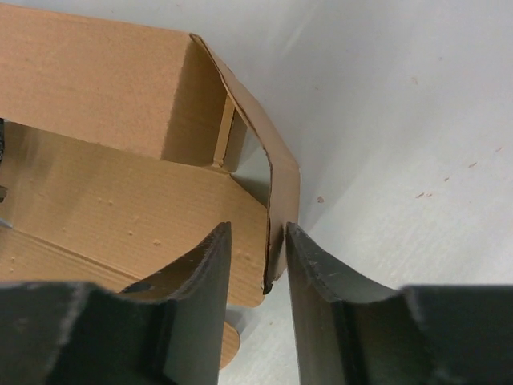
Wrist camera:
From the tips of the fingers, how far forward along the approach axis is the box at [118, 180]? Answer in a sentence.

Along where the gripper points, the separation between its tips and the box is 58 millimetres.

What lateral offset separates the box from the gripper's fingertips? Answer in a sentence.

The side offset from the fingertips to the box works out to 94 millimetres left.

